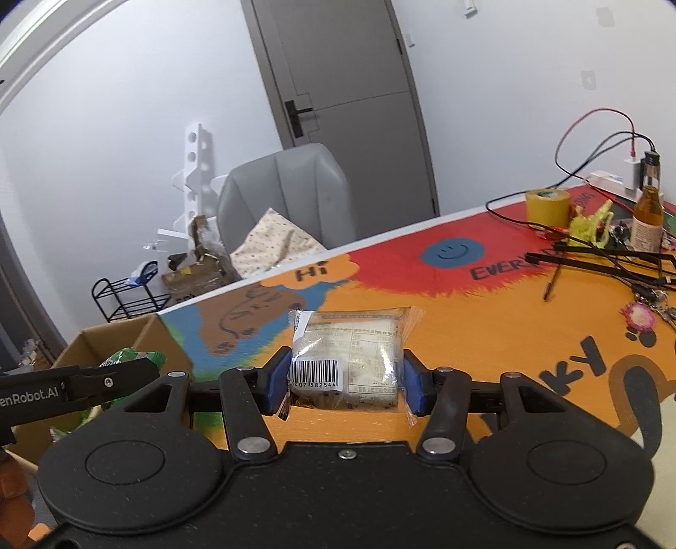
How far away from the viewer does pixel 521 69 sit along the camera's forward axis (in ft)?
2.537

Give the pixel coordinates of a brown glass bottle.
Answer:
(648, 217)

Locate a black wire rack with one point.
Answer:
(613,258)

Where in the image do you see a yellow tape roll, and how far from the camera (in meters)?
(548, 206), 0.415 meters

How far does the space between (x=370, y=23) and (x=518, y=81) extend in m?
1.207

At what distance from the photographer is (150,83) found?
1.419 meters

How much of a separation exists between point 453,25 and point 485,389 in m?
1.533

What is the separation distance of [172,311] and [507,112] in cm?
124.9

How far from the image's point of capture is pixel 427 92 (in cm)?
157.3

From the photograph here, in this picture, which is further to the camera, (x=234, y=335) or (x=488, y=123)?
(x=488, y=123)

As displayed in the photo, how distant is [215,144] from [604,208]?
1.947 meters

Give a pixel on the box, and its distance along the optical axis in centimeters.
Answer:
(106,342), 30.6 centimeters

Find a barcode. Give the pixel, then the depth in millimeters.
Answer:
(316,375), 127 millimeters

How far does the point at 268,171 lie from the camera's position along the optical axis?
1075mm

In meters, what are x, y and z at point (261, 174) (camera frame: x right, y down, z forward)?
(-0.310, -0.377, 1.072)

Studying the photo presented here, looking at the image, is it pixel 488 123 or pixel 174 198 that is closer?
pixel 488 123

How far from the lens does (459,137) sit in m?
1.449

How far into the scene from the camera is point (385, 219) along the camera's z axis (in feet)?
6.939

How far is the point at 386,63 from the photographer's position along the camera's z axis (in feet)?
5.340

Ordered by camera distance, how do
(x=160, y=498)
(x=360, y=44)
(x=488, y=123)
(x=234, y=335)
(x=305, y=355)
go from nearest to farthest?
(x=160, y=498) → (x=305, y=355) → (x=234, y=335) → (x=488, y=123) → (x=360, y=44)

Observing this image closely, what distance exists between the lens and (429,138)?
1.823 m

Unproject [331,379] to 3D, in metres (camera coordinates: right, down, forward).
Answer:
(-0.007, 0.042, 0.126)
